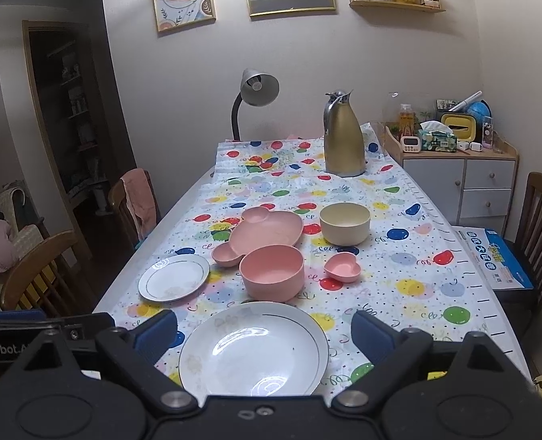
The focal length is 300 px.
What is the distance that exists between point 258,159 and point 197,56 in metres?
0.60

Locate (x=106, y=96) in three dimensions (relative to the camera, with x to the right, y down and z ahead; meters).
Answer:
(-1.577, -1.234, 2.408)

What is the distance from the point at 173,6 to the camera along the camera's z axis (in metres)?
1.09

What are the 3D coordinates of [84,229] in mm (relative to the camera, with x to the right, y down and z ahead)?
(-2015, 62, 2786)

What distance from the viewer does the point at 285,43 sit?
1.18 metres

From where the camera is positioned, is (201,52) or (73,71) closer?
(201,52)

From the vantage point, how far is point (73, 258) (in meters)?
2.03

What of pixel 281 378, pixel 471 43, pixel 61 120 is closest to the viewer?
pixel 281 378

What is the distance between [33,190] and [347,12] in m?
2.25

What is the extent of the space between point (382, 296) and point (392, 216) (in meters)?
0.28

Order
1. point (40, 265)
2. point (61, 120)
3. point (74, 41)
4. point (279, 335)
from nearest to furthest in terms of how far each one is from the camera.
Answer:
1. point (279, 335)
2. point (40, 265)
3. point (74, 41)
4. point (61, 120)

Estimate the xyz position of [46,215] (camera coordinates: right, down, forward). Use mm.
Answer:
(-1677, -71, 1782)

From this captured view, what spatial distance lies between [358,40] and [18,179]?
90.64 inches

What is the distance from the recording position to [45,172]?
5.883 ft

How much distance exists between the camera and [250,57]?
121.6 cm

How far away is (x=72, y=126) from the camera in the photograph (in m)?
2.91

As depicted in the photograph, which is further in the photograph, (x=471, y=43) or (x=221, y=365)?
(x=471, y=43)

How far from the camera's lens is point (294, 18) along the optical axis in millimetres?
1117

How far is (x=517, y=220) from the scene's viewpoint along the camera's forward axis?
1005 millimetres

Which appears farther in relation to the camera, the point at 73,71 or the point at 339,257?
the point at 73,71

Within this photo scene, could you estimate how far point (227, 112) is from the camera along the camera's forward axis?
1.34 m

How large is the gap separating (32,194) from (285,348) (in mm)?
2181

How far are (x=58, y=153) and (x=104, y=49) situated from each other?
51.79 inches
